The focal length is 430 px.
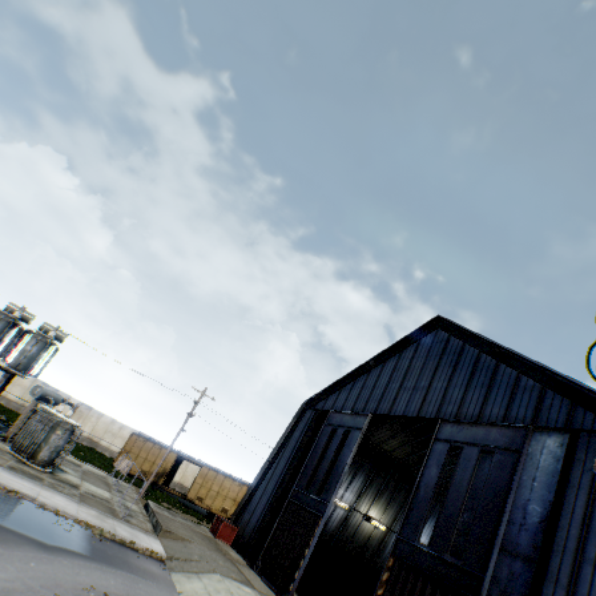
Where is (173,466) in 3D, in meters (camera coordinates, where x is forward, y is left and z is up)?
(43.13, 12.76, -17.65)

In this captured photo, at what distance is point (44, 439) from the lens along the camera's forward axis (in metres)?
23.8

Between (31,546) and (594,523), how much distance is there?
17558 mm

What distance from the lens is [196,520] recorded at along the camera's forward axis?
3518cm

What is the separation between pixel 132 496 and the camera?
97.9 feet

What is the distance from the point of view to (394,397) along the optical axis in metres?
23.5

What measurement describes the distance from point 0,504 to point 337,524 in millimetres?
24580

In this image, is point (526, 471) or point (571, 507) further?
point (526, 471)

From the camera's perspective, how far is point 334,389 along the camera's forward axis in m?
30.1

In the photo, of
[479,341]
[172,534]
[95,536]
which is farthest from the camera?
[172,534]

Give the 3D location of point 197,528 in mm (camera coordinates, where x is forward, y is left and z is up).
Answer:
(27517, 6662, -15576)

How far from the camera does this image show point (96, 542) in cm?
1722

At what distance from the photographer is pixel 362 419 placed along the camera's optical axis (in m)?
24.5

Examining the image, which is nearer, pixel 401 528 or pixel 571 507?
pixel 571 507

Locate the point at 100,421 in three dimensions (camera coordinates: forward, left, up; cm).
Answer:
(4533, 2104, -1348)

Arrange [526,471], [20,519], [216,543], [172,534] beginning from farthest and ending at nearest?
[216,543] > [172,534] > [20,519] > [526,471]

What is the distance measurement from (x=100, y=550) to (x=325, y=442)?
13.7 metres

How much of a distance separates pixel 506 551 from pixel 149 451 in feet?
116

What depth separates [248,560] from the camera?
25425 millimetres

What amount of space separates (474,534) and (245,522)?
62.6ft

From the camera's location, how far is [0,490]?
17492 mm

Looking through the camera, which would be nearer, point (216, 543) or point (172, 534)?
point (172, 534)

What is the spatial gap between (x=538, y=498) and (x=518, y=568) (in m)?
2.31
